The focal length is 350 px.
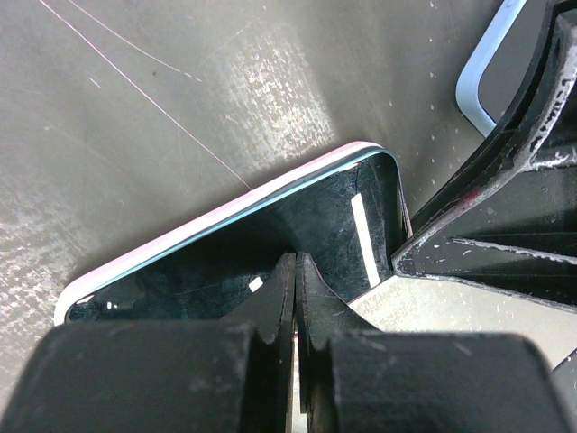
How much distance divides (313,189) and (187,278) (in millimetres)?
62

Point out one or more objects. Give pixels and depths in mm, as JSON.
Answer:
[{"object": "phone", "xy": [207, 271], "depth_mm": 143}]

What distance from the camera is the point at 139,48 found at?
12.0 cm

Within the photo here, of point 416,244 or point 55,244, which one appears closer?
point 55,244

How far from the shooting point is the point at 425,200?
7.46 inches

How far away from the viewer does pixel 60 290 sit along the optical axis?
133mm

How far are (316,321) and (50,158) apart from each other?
4.20 inches

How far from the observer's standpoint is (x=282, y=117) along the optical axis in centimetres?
14.6

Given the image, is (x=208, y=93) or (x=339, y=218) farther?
(x=339, y=218)

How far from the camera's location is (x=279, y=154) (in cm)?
15.1

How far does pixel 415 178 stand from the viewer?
18.2 centimetres

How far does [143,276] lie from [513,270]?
14.7 centimetres

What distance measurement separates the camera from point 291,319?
83 millimetres

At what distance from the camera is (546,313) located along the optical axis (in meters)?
0.272

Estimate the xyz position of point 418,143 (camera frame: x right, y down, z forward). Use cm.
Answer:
(6.3, -3.7, 17.7)

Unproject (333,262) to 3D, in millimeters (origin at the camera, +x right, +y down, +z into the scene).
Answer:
(19, 21, 165)

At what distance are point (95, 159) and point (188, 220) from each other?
0.041 metres

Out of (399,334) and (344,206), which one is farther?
(344,206)
